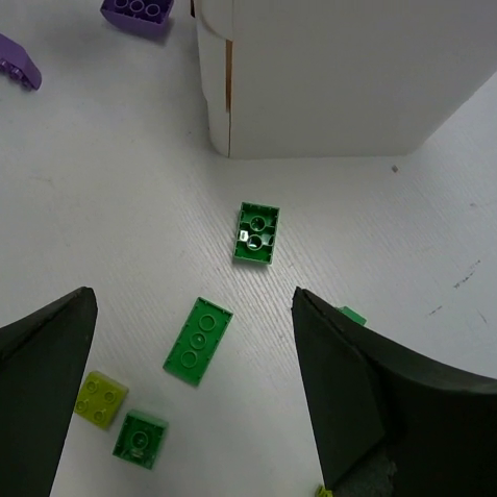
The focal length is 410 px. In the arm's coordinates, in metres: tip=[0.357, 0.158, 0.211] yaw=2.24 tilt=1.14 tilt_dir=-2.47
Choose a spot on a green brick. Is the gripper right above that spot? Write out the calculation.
Green brick: at (191, 355)
Spot straight below the gripper: (205, 330)
Error right in the picture ≈ -0.012 m
Error up in the picture ≈ -0.020 m
Picture right, in the arm's axes = (cos(yaw), sin(yaw)) = (cos(2.24), sin(2.24)) = (-0.620, 0.784)
Picture up, in the arm's axes = (-sin(yaw), cos(yaw)) = (-0.784, -0.620)
Move = error right × picture right + error up × picture up = -0.012 × (-0.620, 0.784) + (-0.020) × (-0.784, -0.620) = (0.023, 0.003) m
Goal = tip + move = (0.357, 0.158) + (0.023, 0.003) = (0.380, 0.161) m
Length of the move = √(0.023² + 0.003²) = 0.023 m
Lined up (within 0.02 m)? 0.023 ≥ 0.02, so no
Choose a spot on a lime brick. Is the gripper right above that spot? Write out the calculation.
Lime brick: at (100, 398)
Spot straight below the gripper: (205, 330)
Error right in the picture ≈ -0.080 m
Error up in the picture ≈ -0.053 m
Picture right, in the arm's axes = (cos(yaw), sin(yaw)) = (cos(2.24), sin(2.24)) = (-0.620, 0.784)
Picture up, in the arm's axes = (-sin(yaw), cos(yaw)) = (-0.784, -0.620)
Move = error right × picture right + error up × picture up = -0.080 × (-0.620, 0.784) + (-0.053) × (-0.784, -0.620) = (0.091, -0.030) m
Goal = tip + move = (0.357, 0.158) + (0.091, -0.030) = (0.448, 0.128) m
Length of the move = √(0.091² + (-0.030)²) = 0.096 m
Lined up (within 0.02 m)? 0.096 ≥ 0.02, so no
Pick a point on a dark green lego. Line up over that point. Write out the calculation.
Dark green lego: at (257, 220)
Spot straight below the gripper: (205, 330)
Error right in the picture ≈ 0.043 m
Error up in the picture ≈ 0.090 m
Picture right, in the arm's axes = (cos(yaw), sin(yaw)) = (cos(2.24), sin(2.24)) = (-0.620, 0.784)
Picture up, in the arm's axes = (-sin(yaw), cos(yaw)) = (-0.784, -0.620)
Move = error right × picture right + error up × picture up = 0.043 × (-0.620, 0.784) + 0.090 × (-0.784, -0.620) = (-0.097, -0.022) m
Goal = tip + move = (0.357, 0.158) + (-0.097, -0.022) = (0.260, 0.136) m
Length of the move = √((-0.097)² + (-0.022)²) = 0.099 m
Lined up to begin with (within 0.02 m)? 0.099 ≥ 0.02, so no
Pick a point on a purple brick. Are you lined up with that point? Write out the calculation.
Purple brick: at (0, 51)
Spot straight below the gripper: (205, 330)
Error right in the picture ≈ -0.187 m
Error up in the picture ≈ 0.245 m
Picture right, in the arm's axes = (cos(yaw), sin(yaw)) = (cos(2.24), sin(2.24)) = (-0.620, 0.784)
Picture up, in the arm's axes = (-sin(yaw), cos(yaw)) = (-0.784, -0.620)
Move = error right × picture right + error up × picture up = -0.187 × (-0.620, 0.784) + 0.245 × (-0.784, -0.620) = (-0.076, -0.299) m
Goal = tip + move = (0.357, 0.158) + (-0.076, -0.299) = (0.281, -0.141) m
Length of the move = √((-0.076)² + (-0.299)²) = 0.309 m
Lined up (within 0.02 m)? 0.309 ≥ 0.02, so no
